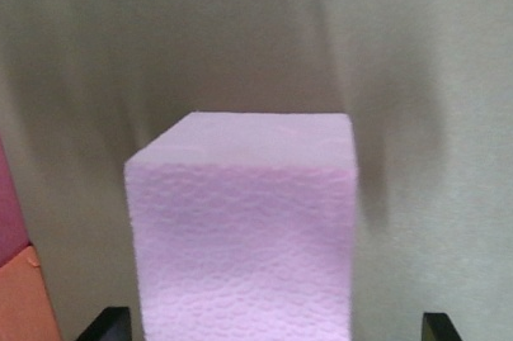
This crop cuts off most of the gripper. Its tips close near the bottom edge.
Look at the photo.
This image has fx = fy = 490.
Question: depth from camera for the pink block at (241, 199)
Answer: About 121 mm

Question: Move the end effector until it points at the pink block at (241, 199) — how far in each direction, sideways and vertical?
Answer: 6 mm to the left, then 54 mm up

